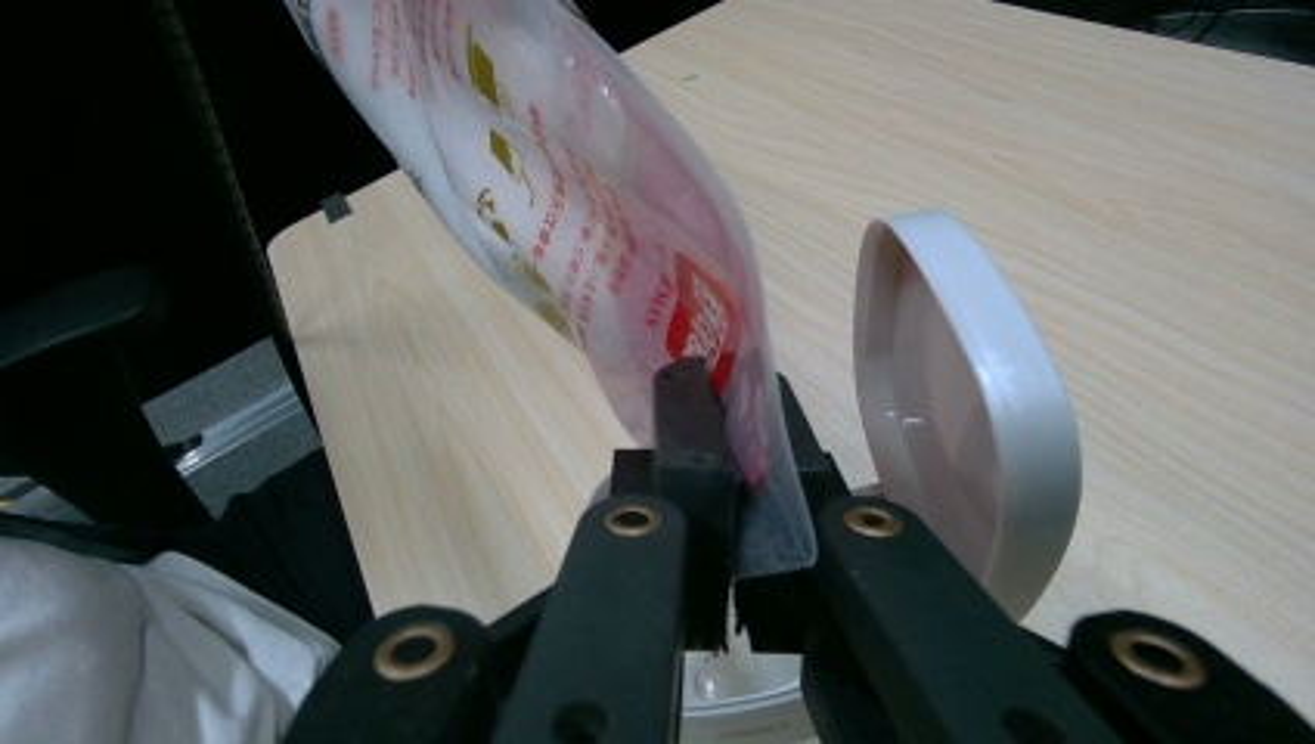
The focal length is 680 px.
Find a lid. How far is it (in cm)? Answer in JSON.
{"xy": [925, 373], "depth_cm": 15.5}
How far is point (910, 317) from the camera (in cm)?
15.7
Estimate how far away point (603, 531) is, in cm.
7.1
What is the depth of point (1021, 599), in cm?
9.3
